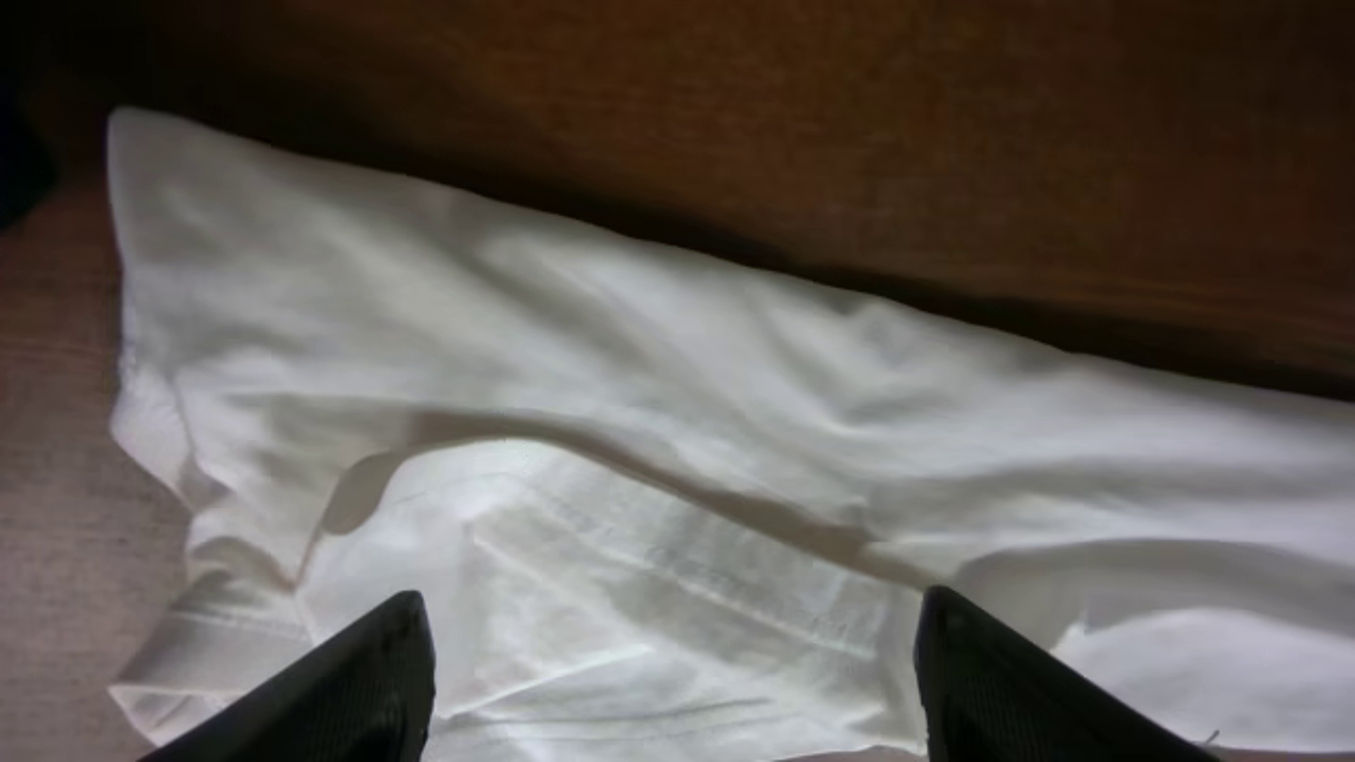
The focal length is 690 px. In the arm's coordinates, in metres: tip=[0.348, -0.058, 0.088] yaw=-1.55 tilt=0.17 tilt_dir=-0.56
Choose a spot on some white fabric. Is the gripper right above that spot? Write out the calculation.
White fabric: at (712, 451)
Going straight down, the gripper lands at: (645, 412)
Error right in the picture ≈ 0.018 m
Error up in the picture ≈ -0.012 m
Picture right, in the arm's axes = (cos(yaw), sin(yaw)) = (cos(-1.55), sin(-1.55)) = (0.021, -1.000)
Picture up, in the arm's axes = (-sin(yaw), cos(yaw)) = (1.000, 0.021)
Move = error right × picture right + error up × picture up = 0.018 × (0.021, -1.000) + (-0.012) × (1.000, 0.021) = (-0.012, -0.018) m
Target = tip + move = (0.348, -0.058) + (-0.012, -0.018) = (0.336, -0.076) m
Distance to move = √((-0.012)² + (-0.018)²) = 0.022 m
Lined up (within 0.02 m)? 0.022 ≥ 0.02, so no
